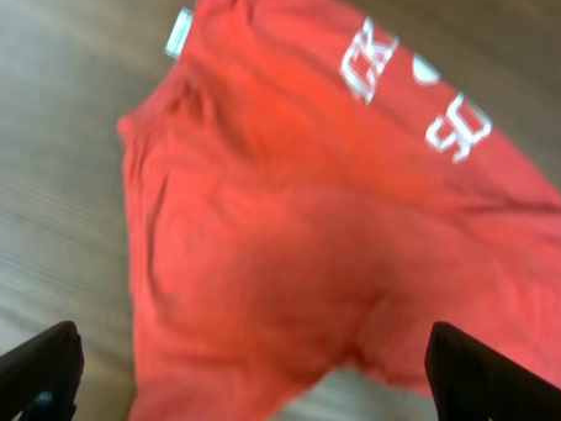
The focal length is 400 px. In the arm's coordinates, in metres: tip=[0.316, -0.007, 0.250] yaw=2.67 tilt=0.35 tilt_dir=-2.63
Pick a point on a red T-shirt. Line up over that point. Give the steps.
Red T-shirt: at (345, 217)
Going straight down, the gripper lands at: (196, 188)
Gap right in the image ≈ 0.142 m
Gap up in the image ≈ -0.031 m
Image right, in the arm's axes = (cos(yaw), sin(yaw)) = (cos(2.67), sin(2.67)) = (-0.891, 0.454)
Image up, in the arm's axes = (-sin(yaw), cos(yaw)) = (-0.454, -0.891)
Move = gap right · image right + gap up · image up = 0.142 · (-0.891, 0.454) + (-0.031) · (-0.454, -0.891) = (-0.112, 0.092) m
New position = tip + move = (0.316, -0.007) + (-0.112, 0.092) = (0.204, 0.085) m
Distance to move = √((-0.112)² + 0.092²) = 0.145 m
Lined up before moving (within 0.02 m)? 0.145 ≥ 0.02, so no
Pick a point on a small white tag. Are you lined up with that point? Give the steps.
Small white tag: at (184, 21)
Going straight down, the gripper lands at: (196, 188)
Gap right in the image ≈ -0.008 m
Gap up in the image ≈ 0.139 m
Image right, in the arm's axes = (cos(yaw), sin(yaw)) = (cos(2.67), sin(2.67)) = (-0.891, 0.454)
Image up, in the arm's axes = (-sin(yaw), cos(yaw)) = (-0.454, -0.891)
Move = gap right · image right + gap up · image up = -0.008 · (-0.891, 0.454) + 0.139 · (-0.454, -0.891) = (-0.056, -0.127) m
New position = tip + move = (0.316, -0.007) + (-0.056, -0.127) = (0.260, -0.134) m
Distance to move = √((-0.056)² + (-0.127)²) = 0.139 m
Lined up (within 0.02 m)? 0.139 ≥ 0.02, so no
